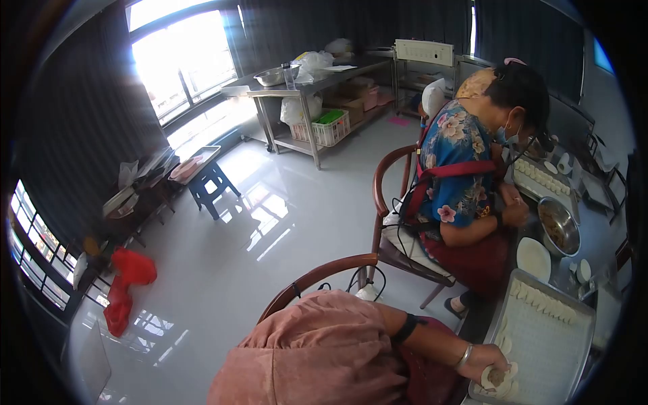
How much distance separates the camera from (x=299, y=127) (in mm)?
1827

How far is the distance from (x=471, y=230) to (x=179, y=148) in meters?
3.991

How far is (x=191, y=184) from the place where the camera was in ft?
5.196

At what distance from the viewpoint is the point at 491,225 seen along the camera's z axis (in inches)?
18.75

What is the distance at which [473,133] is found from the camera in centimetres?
38.0

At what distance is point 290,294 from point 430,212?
1.498 ft

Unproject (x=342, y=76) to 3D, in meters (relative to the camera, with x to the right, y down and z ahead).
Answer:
(0.191, -1.446, 2.096)

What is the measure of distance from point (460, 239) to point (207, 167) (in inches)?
67.42

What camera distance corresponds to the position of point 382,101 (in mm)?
2401

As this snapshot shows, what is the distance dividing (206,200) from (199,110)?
1232 mm

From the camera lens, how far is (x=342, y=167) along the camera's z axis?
2.026m

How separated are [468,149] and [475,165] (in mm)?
39

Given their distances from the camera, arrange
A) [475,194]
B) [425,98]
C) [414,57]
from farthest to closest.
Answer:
[414,57], [425,98], [475,194]

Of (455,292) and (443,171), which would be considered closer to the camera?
(443,171)

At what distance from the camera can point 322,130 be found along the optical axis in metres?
1.705

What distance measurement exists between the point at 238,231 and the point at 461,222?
5.873 ft

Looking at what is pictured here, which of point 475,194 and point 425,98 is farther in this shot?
point 425,98

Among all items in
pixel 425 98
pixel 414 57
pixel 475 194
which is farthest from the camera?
pixel 414 57

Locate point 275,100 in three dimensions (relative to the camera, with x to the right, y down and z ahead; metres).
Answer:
(-0.469, -0.933, 1.730)

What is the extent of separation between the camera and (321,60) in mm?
1772

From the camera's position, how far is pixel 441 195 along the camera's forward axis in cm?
49.3

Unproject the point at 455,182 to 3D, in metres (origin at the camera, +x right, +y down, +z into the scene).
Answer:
(0.320, -0.044, 0.439)
